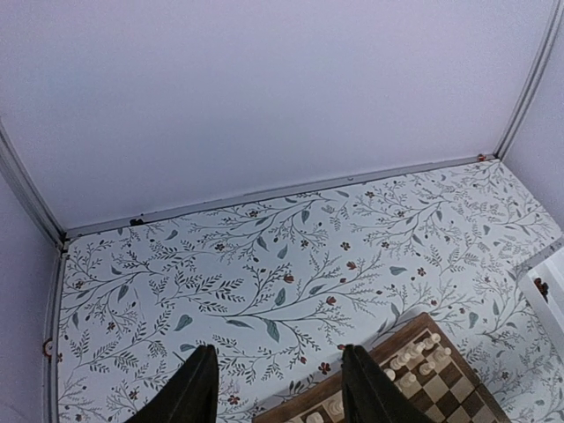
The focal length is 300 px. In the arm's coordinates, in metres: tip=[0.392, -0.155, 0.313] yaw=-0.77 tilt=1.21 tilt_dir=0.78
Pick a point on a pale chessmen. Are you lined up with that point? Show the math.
Pale chessmen: pixel (427, 367)
Where the gripper would land, going straight down: (269, 415)
Error right in the image ~ 0.206 m
Error up in the image ~ 0.044 m
Image right, in the arm's axes = (cos(yaw), sin(yaw)) = (cos(-0.77), sin(-0.77)) = (0.718, -0.696)
Image up, in the arm's axes = (-sin(yaw), cos(yaw)) = (0.696, 0.718)
Move = error right * image right + error up * image up = 0.206 * (0.718, -0.696) + 0.044 * (0.696, 0.718) = (0.179, -0.112) m
New position = tip + move = (0.392, -0.155) + (0.179, -0.112) = (0.571, -0.267) m
Distance to move = sqrt(0.179**2 + (-0.112)**2) = 0.211 m
Lined up (within 0.02 m)? 0.211 >= 0.02, so no
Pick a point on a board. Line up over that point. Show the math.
Board: pixel (451, 394)
Where the gripper would land, going straight down: (269, 415)
Error right in the image ~ 0.242 m
Error up in the image ~ 0.002 m
Image right, in the arm's axes = (cos(yaw), sin(yaw)) = (cos(-0.77), sin(-0.77)) = (0.718, -0.696)
Image up, in the arm's axes = (-sin(yaw), cos(yaw)) = (0.696, 0.718)
Move = error right * image right + error up * image up = 0.242 * (0.718, -0.696) + 0.002 * (0.696, 0.718) = (0.175, -0.167) m
New position = tip + move = (0.392, -0.155) + (0.175, -0.167) = (0.567, -0.322) m
Distance to move = sqrt(0.175**2 + (-0.167)**2) = 0.242 m
Already lined up (within 0.02 m)? 0.242 >= 0.02, so no
